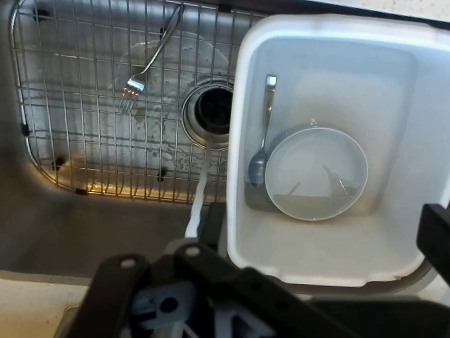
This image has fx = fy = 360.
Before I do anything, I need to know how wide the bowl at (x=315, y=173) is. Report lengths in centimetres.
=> roughly 17.6 cm
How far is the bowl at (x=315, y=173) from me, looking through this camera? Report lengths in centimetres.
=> roughly 62.9 cm
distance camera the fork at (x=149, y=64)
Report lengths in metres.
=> roughly 0.585 m
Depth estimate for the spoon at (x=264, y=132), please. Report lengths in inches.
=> roughly 24.5 in
